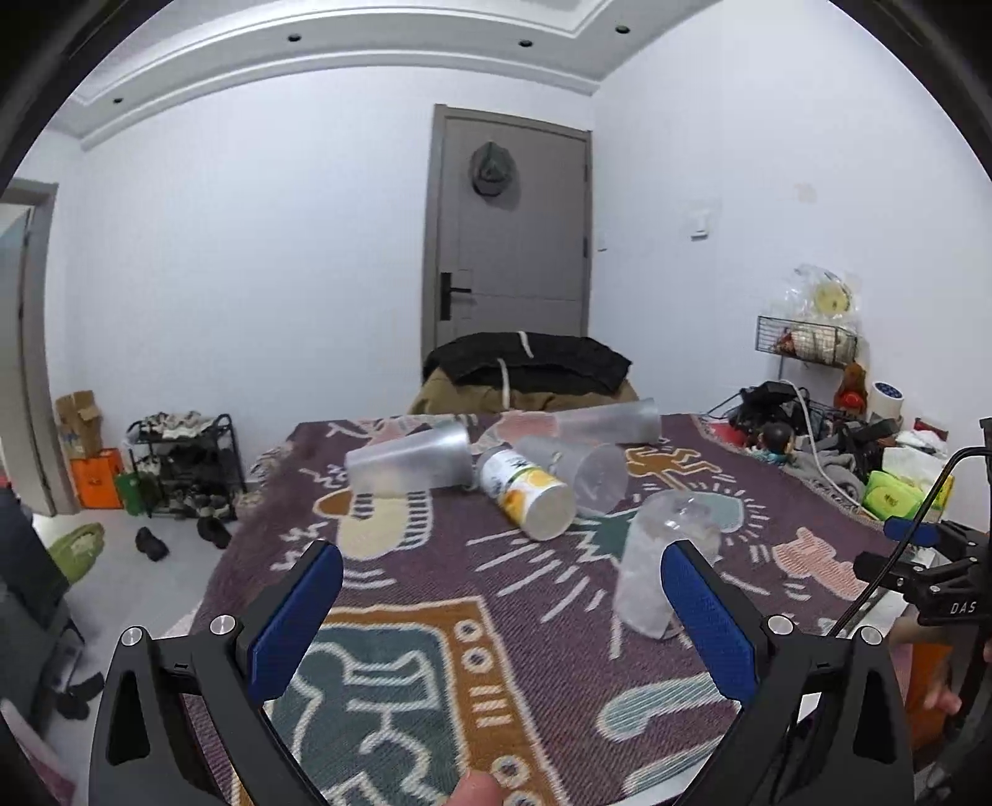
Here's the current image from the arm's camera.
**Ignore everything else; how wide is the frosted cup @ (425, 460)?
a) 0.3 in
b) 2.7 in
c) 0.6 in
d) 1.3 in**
b

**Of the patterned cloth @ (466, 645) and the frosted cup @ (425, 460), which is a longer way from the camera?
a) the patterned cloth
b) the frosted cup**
b

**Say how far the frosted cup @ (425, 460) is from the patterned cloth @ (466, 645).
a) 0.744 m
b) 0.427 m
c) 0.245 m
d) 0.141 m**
c

